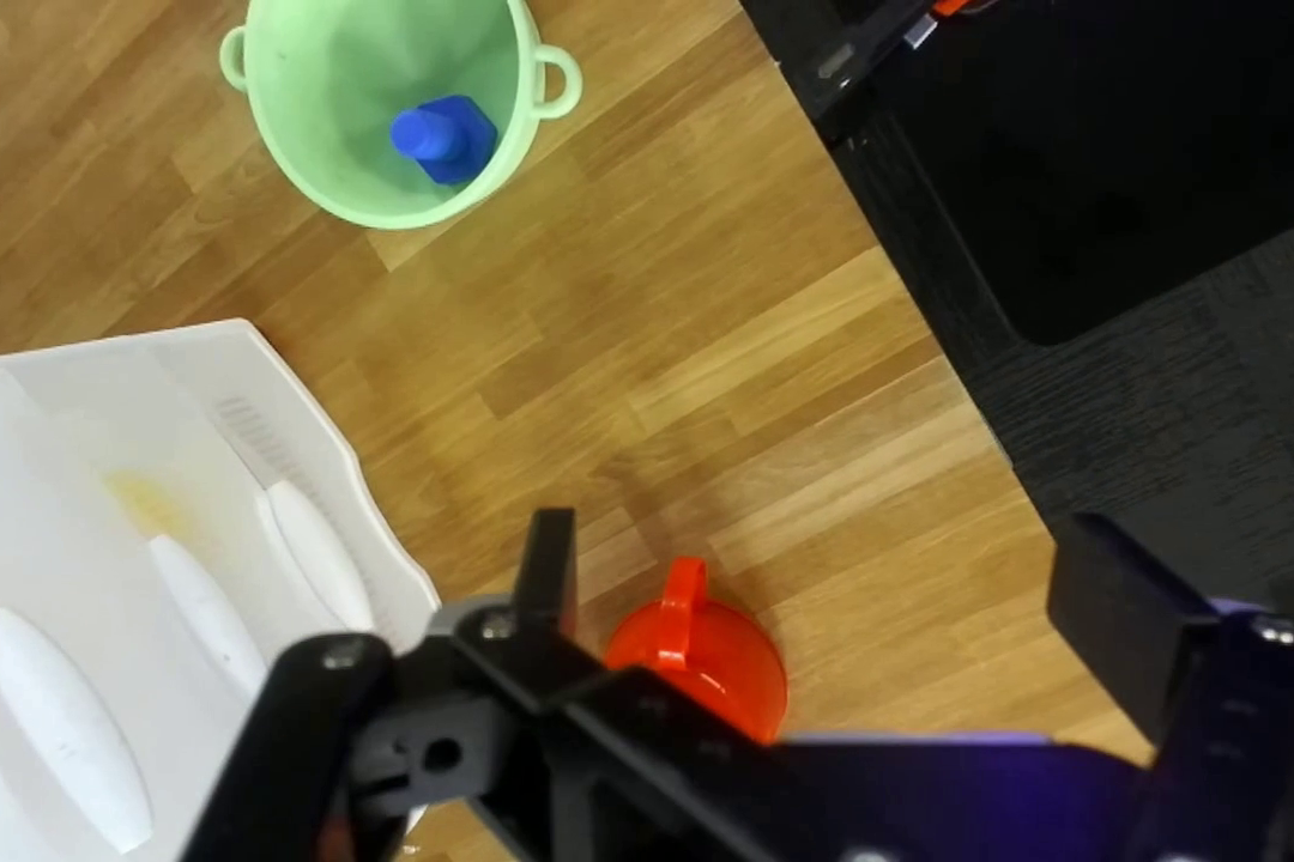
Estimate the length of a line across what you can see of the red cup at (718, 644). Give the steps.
Physical size ≈ 9.4 cm
Opposite edges: (643, 606), (787, 679)
Size in pixels = √((787 − 643)² + (679 − 606)²) = 161 px
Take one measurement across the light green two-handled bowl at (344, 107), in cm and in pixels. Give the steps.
Physical size ≈ 16.3 cm
Opposite edges: (253, 115), (564, 115)
Size in pixels = 564 − 253 = 311 px
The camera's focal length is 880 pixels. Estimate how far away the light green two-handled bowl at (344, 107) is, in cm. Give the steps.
Depth = focal length × physical size ÷ size in pixels = 880 × 16.3 ÷ 311 = 46.1 cm
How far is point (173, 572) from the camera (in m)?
0.331
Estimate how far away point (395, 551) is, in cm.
49.2
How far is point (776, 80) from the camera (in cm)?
45.7
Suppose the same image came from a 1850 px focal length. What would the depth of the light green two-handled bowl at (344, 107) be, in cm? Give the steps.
Depth = focal length × physical size ÷ size in pixels = 1850 × 16.3 ÷ 311 = 97.0 cm
